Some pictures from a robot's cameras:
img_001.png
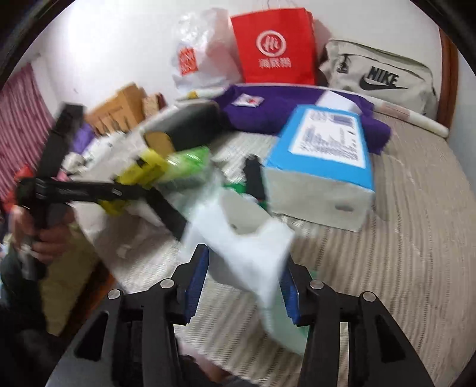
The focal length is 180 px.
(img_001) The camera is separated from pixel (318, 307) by 0.060 m.
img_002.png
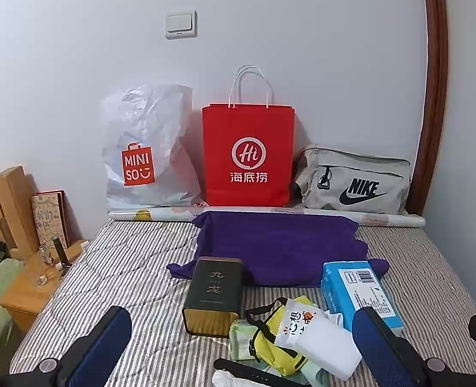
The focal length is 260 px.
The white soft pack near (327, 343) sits 0.254 m from the camera.
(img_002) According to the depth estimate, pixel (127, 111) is 0.591 m from the camera.
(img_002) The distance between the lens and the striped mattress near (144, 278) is 0.464 m.
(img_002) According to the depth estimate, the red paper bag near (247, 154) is 0.666 m from the camera.
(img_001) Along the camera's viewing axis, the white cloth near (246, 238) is 0.110 m out.
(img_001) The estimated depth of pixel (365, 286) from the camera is 0.115 m.
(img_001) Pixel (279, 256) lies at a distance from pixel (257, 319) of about 0.064 m.
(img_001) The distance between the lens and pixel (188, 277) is 0.081 m.
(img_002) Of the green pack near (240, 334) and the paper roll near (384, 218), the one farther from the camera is the paper roll.
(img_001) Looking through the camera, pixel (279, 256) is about 0.097 m away.
